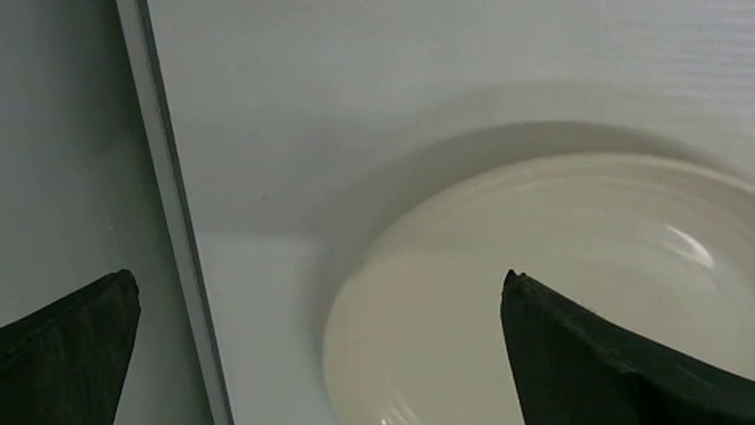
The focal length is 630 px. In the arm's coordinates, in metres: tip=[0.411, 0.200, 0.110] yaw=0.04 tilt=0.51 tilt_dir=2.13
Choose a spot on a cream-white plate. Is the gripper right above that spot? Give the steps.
Cream-white plate: pixel (677, 249)
Where the gripper would land: (394, 157)
Gap right in the picture: about 0.102 m
Gap up in the picture: about -0.027 m
Picture right, in the arm's axes = (cos(yaw), sin(yaw)) = (cos(0.04), sin(0.04)) = (0.999, 0.040)
Picture up, in the arm's axes = (-sin(yaw), cos(yaw)) = (-0.040, 0.999)
Move = gap right * picture right + gap up * picture up = 0.102 * (0.999, 0.040) + (-0.027) * (-0.040, 0.999) = (0.103, -0.023) m
Goal = tip + move = (0.411, 0.200) + (0.103, -0.023) = (0.514, 0.177) m
Length of the move = sqrt(0.103^2 + (-0.023)^2) = 0.106 m
Lined up (within 0.02 m)? 0.106 >= 0.02, so no
